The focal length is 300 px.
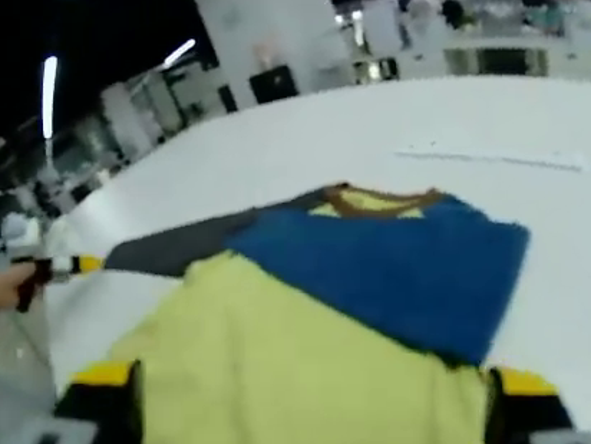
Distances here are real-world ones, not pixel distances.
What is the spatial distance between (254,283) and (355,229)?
0.387ft

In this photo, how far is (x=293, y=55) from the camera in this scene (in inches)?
100.50

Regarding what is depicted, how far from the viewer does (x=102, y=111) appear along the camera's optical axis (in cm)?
456.9

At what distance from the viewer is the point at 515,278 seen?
0.615 ft

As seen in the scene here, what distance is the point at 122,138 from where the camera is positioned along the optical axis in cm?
498.1

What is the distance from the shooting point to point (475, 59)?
2381mm

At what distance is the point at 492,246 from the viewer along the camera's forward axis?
218 mm

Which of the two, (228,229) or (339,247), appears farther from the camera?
(228,229)

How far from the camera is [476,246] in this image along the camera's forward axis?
0.743 ft

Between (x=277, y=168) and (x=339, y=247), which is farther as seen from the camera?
(x=277, y=168)

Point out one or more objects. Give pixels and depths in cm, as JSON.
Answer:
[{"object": "garment", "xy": [311, 358], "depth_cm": 20.3}, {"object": "white pillar", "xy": [267, 6], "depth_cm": 230.6}]

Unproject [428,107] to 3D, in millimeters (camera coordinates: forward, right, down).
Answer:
(600, 298, -262)

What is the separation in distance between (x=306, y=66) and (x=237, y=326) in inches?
114.45

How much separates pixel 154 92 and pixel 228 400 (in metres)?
6.311

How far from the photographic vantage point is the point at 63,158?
4237 mm

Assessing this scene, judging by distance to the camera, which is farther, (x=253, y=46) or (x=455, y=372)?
(x=253, y=46)

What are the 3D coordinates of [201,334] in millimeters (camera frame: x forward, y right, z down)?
(262, -90, 105)

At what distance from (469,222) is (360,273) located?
11.8cm
